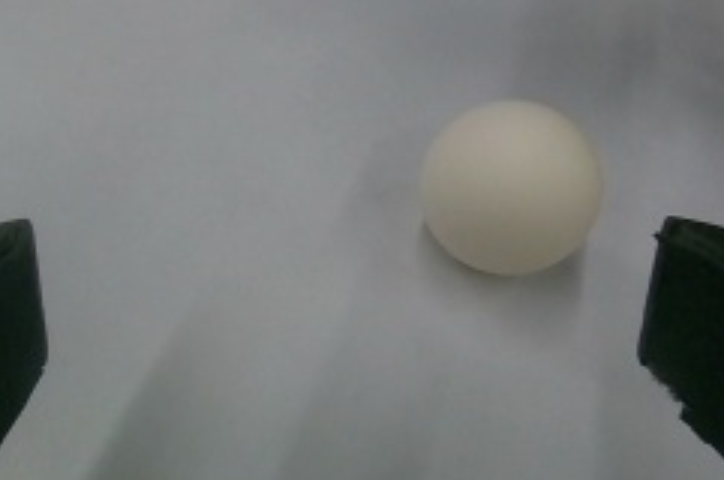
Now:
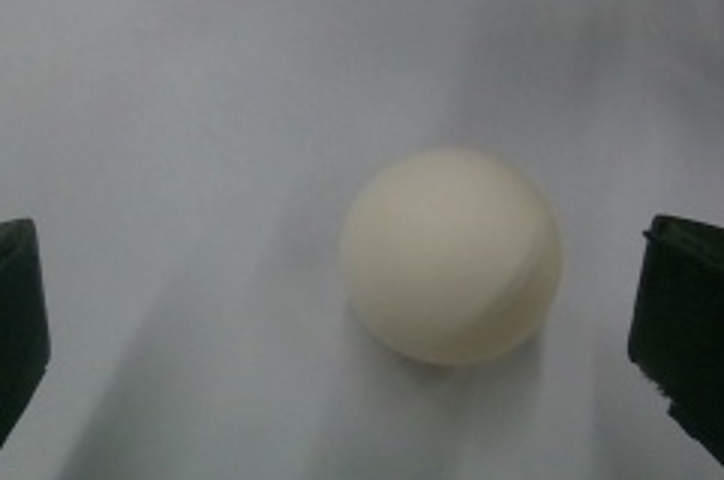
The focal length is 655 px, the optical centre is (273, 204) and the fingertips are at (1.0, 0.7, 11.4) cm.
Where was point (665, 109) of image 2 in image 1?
[692, 110]
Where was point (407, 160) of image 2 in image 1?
[479, 107]
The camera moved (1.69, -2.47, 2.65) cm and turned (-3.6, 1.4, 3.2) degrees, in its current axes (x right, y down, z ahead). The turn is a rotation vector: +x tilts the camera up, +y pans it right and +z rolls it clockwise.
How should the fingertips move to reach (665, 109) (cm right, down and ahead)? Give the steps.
Same point in image 1: (692, 110)
Lens distortion: small
Corrected for the turn = (692, 110) rotated by (3.6, -1.4, -3.2) degrees = (668, 46)
Parallax in y = 46 - 109 = -63 px
Pixels from centre = 46 - 204 = -158 px
Depth = (focal length * move down - pixels from centre * move ahead) / parallax = (655 * (-2.47) - (-158) * 2.65) / (-63) = (-1617.85 - (-418.7)) / (-63) = -1199.15 / (-63) = 19.0 cm
Right of the camera = (x - centre x) * depth / focal length = (665 - 273) * 19.0 / 655 = 11.4 cm
Down from the camera = (y - centre y) * depth / focal length = (109 - 204) * 19.0 / 655 = -2.8 cm
Offset = (right, down, depth) - fingertips = (11.4, -2.8, 19.0) - (1.0, 0.7, 11.4) = (10.4, -3.5, 7.6) cm
If I closed now, would that point be between the fingertips? no
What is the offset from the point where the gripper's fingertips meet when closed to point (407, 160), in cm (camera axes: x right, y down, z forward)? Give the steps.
Same point in image 1: (479, 107)
Lens distortion: small
Corrected for the turn = (479, 107) rotated by (3.6, -1.4, -3.2) degrees = (457, 54)
Parallax in y = 54 - 160 = -106 px
Pixels from centre = 54 - 204 = -150 px
Depth = (focal length * move down - pixels from centre * move ahead) / parallax = (655 * (-2.47) - (-150) * 2.65) / (-106) = (-1617.85 - (-397.5)) / (-106) = -1220.35 / (-106) = 11.5 cm
Right of the camera = (x - centre x) * depth / focal length = (407 - 273) * 11.5 / 655 = 2.4 cm
Down from the camera = (y - centre y) * depth / focal length = (160 - 204) * 11.5 / 655 = -0.8 cm
Offset = (right, down, depth) - fingertips = (2.4, -0.8, 11.5) - (1.0, 0.7, 11.4) = (1.4, -1.5, 0.1) cm
If I closed now, would that point be between the fingertips? maybe
